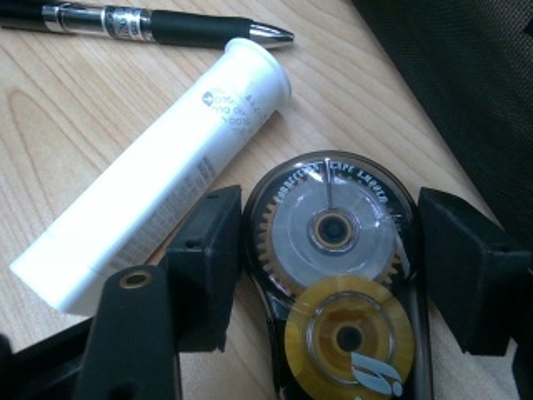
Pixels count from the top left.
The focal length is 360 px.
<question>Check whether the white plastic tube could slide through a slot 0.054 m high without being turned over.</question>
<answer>yes</answer>
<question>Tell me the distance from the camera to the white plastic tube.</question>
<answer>approx. 0.09 m</answer>
